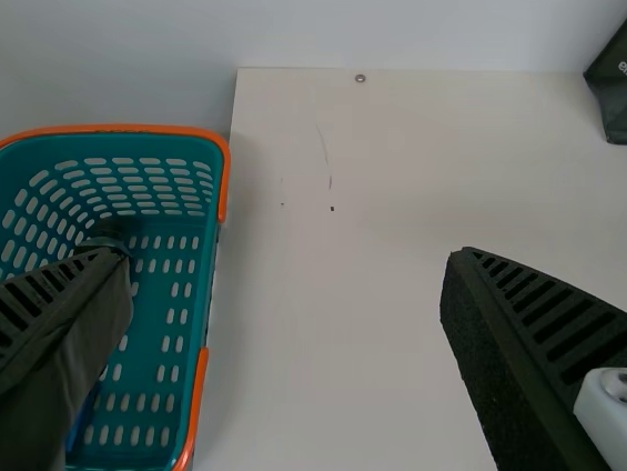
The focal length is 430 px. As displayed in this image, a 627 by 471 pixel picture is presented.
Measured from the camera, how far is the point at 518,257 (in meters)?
0.481

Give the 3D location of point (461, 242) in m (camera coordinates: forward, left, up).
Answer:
(0.488, -0.167, -0.008)

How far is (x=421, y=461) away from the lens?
39.5 centimetres

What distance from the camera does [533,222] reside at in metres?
0.499

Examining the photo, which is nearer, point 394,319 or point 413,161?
point 394,319

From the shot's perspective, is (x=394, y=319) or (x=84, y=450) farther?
(x=84, y=450)

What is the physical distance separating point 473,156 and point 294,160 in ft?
0.735

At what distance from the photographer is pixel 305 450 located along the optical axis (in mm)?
398

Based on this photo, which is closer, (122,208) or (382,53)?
(382,53)

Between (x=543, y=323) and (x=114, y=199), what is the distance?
612 millimetres

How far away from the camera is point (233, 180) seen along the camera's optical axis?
0.521 meters

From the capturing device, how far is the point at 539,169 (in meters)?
0.531

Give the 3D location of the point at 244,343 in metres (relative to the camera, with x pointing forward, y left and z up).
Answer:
(0.438, 0.069, -0.108)

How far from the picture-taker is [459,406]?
41.5 cm

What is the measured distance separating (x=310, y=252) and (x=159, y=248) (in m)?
0.271

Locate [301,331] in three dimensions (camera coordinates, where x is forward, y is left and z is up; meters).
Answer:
(0.444, 0.012, -0.097)

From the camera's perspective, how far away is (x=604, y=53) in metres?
0.563

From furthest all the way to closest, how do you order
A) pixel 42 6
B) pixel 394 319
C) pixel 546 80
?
pixel 546 80 → pixel 42 6 → pixel 394 319

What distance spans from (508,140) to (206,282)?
0.414 meters

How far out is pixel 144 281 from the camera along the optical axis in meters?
0.614

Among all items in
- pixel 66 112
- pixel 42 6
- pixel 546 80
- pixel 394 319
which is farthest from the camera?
pixel 66 112

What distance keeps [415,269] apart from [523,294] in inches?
15.26

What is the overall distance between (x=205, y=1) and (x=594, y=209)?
0.525 metres
